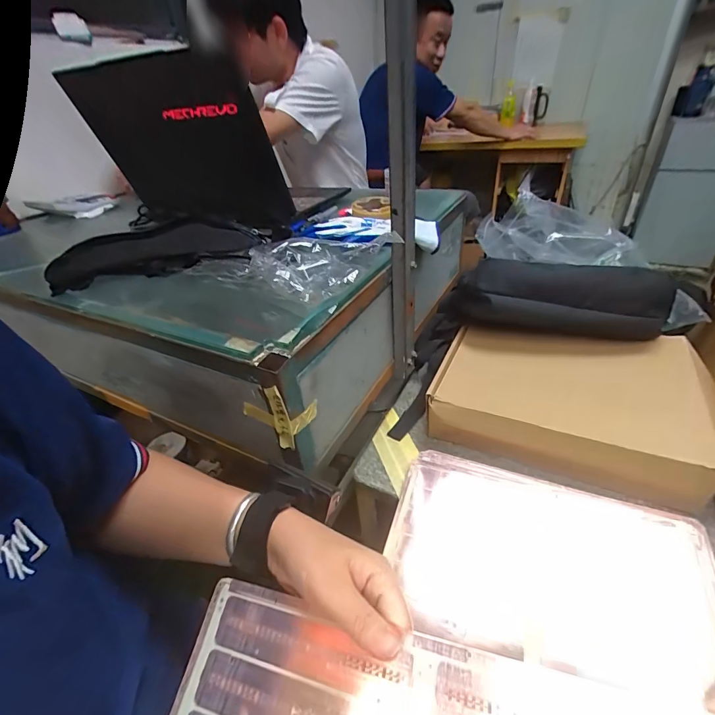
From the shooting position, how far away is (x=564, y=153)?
1596 millimetres

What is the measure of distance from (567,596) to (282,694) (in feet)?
1.05

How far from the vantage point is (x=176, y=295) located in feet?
1.60

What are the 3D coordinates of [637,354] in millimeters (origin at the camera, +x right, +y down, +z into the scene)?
(418, -4, 551)

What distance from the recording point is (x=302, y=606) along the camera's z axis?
0.26m

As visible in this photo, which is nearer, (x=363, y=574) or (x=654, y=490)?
(x=363, y=574)

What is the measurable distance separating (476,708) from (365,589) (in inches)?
3.35

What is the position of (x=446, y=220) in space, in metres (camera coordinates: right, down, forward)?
(0.166, -0.255, 0.690)

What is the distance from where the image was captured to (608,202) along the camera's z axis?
210.6cm

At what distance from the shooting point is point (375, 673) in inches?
8.89

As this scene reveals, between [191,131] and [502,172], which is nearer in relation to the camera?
[191,131]

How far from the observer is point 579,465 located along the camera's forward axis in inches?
18.07

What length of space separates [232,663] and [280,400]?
0.638ft

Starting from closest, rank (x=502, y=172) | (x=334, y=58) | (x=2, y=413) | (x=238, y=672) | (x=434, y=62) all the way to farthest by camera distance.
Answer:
1. (x=2, y=413)
2. (x=238, y=672)
3. (x=334, y=58)
4. (x=434, y=62)
5. (x=502, y=172)

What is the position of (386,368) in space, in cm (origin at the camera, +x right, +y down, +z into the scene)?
(4.5, 1.7, 57.7)

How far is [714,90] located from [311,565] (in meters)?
2.55

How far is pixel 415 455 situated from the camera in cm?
52.7

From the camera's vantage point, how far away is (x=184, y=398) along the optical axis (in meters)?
0.46

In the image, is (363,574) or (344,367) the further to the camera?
(344,367)

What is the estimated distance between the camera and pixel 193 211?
27.90 inches

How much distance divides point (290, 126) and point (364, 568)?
109.9 centimetres

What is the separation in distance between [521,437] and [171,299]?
1.601 feet

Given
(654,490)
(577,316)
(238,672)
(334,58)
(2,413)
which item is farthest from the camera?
(334,58)
